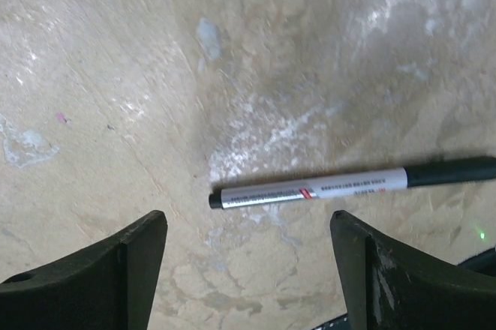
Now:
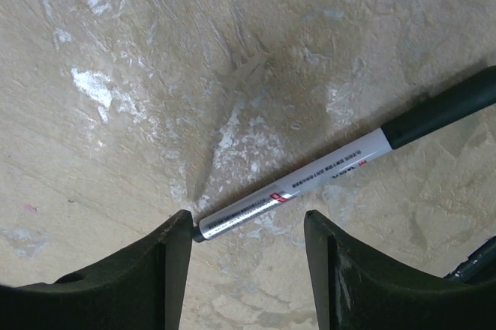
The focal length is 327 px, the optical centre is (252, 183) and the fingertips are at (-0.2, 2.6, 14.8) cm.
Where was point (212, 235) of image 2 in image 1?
[229, 207]
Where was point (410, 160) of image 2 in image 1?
[404, 200]
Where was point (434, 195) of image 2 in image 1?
[404, 233]
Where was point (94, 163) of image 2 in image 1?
[160, 102]
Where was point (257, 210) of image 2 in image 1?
[281, 198]
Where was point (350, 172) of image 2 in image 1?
[368, 193]
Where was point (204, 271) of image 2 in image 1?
[189, 237]
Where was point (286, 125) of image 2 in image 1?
[339, 139]
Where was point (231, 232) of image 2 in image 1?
[238, 209]
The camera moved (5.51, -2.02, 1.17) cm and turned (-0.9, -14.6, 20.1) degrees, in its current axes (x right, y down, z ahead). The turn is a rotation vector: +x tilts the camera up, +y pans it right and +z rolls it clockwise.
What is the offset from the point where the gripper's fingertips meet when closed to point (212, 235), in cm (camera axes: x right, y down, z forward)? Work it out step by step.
Match in image 1: (229, 207)
Lens distortion: small
With the camera's turn undone = (229, 207) rotated by (0.9, 14.6, -20.1) degrees = (320, 194)
Parallax in x = 320 - 212 = 108 px
Pixels from centre = 320 - 252 = 68 px
Depth = (focal length * move right - pixels from centre * move ahead) / parallax = (327 * 5.51 - 68 * 1.17) / 108 = (1801.77 - 79.56) / 108 = 1722.21 / 108 = 15.9 cm
Right of the camera = (x - centre x) * depth / focal length = (212 - 252) * 15.9 / 327 = -1.9 cm
Down from the camera = (y - centre y) * depth / focal length = (235 - 183) * 15.9 / 327 = 2.5 cm
From the fingertips = (right, down, depth) - fingertips = (-1.9, 2.5, 15.9) - (-0.2, 2.6, 14.8) = (-1.7, -0.1, 1.1) cm
Would closing now pinch that exact spot? maybe
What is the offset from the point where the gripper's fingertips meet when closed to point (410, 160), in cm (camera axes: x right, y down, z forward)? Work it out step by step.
Match in image 1: (404, 200)
Lens distortion: small
With the camera's turn undone = (404, 200) rotated by (0.9, 14.6, -20.1) degrees = (515, 119)
Parallax in x = 515 - 410 = 105 px
Pixels from centre = 515 - 252 = 263 px
Depth = (focal length * move right - pixels from centre * move ahead) / parallax = (327 * 5.51 - 263 * 1.17) / 105 = (1801.77 - 307.71) / 105 = 1494.06 / 105 = 14.2 cm
Right of the camera = (x - centre x) * depth / focal length = (410 - 252) * 14.2 / 327 = 6.9 cm
Down from the camera = (y - centre y) * depth / focal length = (160 - 183) * 14.2 / 327 = -1.0 cm
From the fingertips = (right, down, depth) - fingertips = (6.9, -1.0, 14.2) - (-0.2, 2.6, 14.8) = (7.1, -3.6, -0.6) cm
Would closing now pinch that exact spot? no
